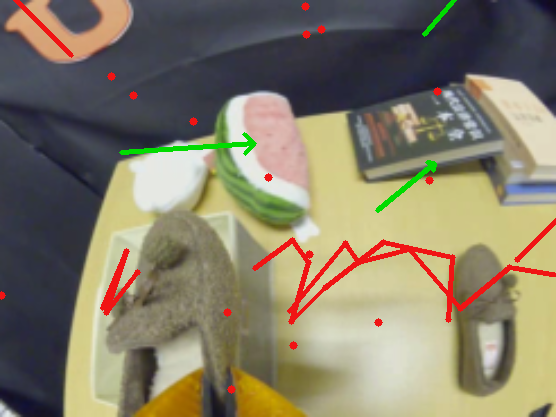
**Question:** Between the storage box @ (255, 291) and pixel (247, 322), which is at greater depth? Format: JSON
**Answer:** {"result": "storage box @ (255, 291)"}

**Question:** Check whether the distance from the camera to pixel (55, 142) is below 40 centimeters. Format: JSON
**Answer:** {"result": false}

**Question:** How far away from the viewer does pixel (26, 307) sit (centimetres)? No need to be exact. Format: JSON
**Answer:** {"result_cm": 64}

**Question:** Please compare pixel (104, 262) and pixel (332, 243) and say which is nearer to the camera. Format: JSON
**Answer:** {"result": "pixel (332, 243)"}

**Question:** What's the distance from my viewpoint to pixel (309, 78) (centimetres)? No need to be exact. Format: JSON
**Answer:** {"result_cm": 65}

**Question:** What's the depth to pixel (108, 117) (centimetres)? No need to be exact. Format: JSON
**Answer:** {"result_cm": 69}

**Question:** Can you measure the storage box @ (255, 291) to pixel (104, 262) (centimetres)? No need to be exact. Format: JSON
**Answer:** {"result_cm": 41}

